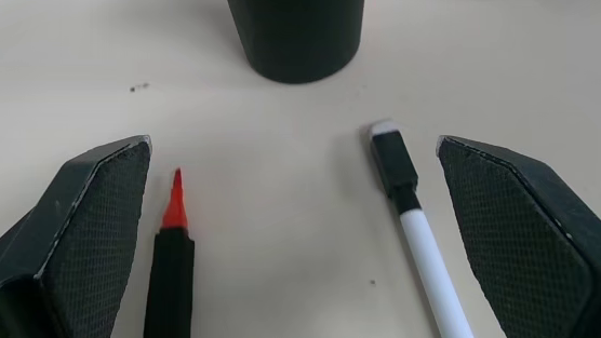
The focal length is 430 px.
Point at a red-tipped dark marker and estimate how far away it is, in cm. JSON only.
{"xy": [170, 267], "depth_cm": 14.7}
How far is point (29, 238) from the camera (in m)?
0.06
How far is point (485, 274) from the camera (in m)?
0.08
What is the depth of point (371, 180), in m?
0.16
